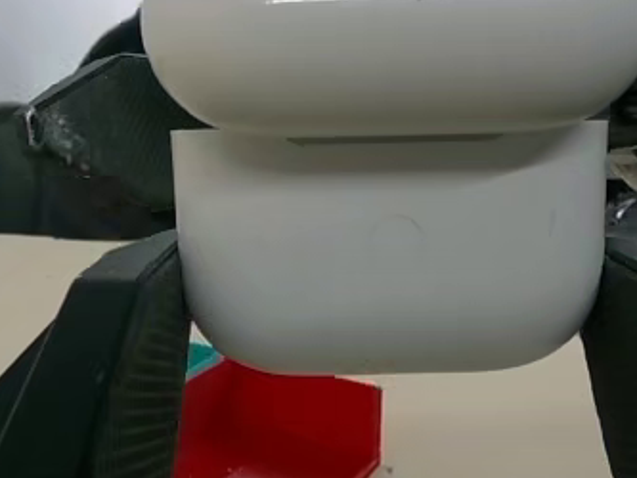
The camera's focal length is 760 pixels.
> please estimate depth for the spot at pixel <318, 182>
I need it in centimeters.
8.6 centimetres
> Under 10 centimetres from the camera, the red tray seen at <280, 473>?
no
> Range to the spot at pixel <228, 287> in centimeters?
8.8 centimetres
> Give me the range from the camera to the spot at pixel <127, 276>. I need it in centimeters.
8.2 centimetres
